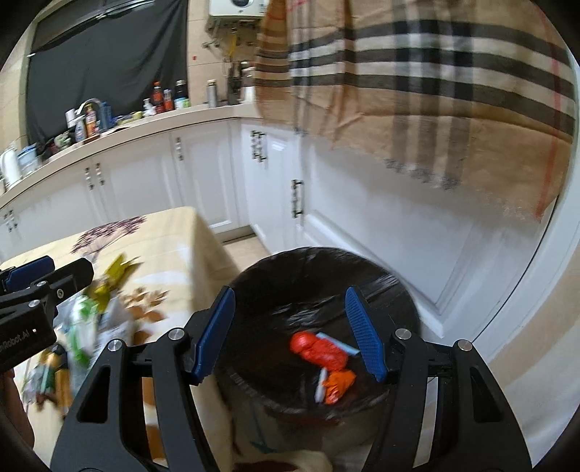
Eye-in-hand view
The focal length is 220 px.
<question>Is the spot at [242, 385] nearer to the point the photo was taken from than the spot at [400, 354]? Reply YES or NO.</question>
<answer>NO</answer>
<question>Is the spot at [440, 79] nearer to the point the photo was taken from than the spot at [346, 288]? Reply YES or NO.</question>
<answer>YES</answer>
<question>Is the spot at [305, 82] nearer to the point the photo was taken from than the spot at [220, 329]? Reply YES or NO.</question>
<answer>NO</answer>
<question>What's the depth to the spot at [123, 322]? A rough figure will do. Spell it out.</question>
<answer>fourteen centimetres</answer>
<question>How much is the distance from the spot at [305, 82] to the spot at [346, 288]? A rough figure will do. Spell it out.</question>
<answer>forty centimetres</answer>
